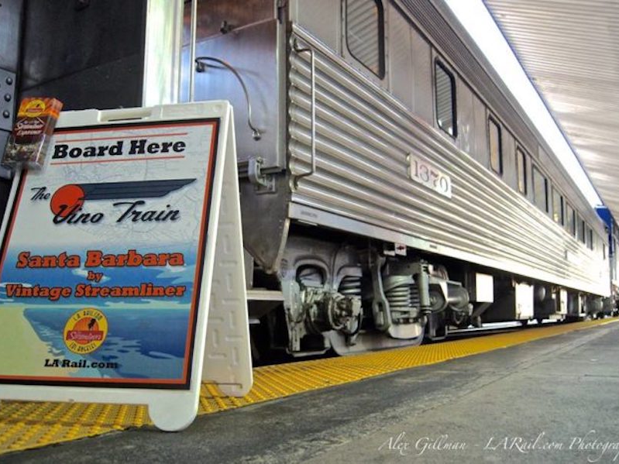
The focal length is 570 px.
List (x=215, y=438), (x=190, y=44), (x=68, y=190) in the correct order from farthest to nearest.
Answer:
(x=190, y=44) → (x=68, y=190) → (x=215, y=438)

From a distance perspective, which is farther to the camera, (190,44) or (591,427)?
(190,44)

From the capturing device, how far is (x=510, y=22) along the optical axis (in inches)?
348

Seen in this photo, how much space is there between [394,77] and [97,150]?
3089 mm

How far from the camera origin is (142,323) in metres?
1.74

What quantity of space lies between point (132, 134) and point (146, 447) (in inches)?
41.8

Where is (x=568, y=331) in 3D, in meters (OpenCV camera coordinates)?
(3.78, 1.46, 8.43)

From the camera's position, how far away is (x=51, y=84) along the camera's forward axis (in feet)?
9.68

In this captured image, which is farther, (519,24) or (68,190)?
(519,24)

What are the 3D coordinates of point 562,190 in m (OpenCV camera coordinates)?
(5.34, -0.87, 12.15)

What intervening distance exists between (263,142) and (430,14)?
2.90 m

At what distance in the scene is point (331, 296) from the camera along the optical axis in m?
3.72

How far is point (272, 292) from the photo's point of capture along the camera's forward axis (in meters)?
3.09

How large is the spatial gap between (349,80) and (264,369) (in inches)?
78.9

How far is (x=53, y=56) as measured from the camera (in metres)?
2.99

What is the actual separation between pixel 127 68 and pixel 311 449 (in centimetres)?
194

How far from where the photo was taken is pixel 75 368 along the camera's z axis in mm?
1713

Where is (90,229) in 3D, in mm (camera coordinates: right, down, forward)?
(-731, -8, 1884)

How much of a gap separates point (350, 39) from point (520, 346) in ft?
10.6

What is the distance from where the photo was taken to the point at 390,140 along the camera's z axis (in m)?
4.41

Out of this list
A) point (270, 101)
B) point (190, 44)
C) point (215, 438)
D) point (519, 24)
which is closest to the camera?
point (215, 438)

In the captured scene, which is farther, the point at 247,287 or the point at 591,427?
the point at 247,287

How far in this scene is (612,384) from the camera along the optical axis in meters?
2.81
